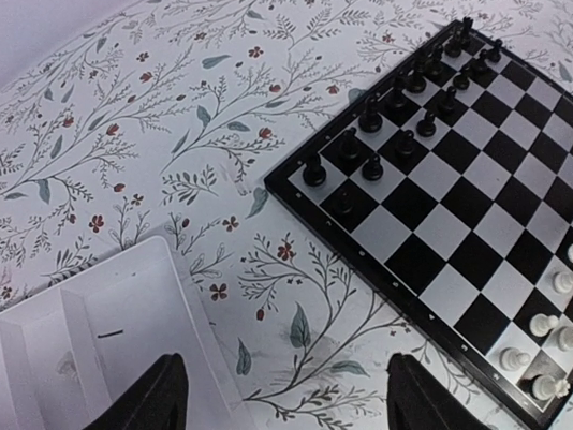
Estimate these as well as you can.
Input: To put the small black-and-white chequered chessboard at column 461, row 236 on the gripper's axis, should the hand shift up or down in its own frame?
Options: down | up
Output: down
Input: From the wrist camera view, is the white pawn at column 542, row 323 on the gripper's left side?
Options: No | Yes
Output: No
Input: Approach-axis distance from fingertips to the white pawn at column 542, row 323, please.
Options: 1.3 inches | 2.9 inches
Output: 2.9 inches
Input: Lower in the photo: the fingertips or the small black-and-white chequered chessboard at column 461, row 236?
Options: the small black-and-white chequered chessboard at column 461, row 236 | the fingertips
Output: the fingertips
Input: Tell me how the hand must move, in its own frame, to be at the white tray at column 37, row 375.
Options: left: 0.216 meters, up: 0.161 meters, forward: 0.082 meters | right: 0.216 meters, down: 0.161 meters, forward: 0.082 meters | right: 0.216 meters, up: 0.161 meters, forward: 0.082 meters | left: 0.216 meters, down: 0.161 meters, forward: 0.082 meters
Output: left: 0.216 meters, down: 0.161 meters, forward: 0.082 meters
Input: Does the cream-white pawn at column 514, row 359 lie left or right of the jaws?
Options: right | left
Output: right
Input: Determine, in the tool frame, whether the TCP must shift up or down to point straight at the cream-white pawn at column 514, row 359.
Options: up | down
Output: down
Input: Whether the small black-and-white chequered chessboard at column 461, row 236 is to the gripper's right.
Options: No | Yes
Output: Yes
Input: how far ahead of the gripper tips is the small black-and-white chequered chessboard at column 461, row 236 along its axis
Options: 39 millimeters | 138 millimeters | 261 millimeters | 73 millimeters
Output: 138 millimeters
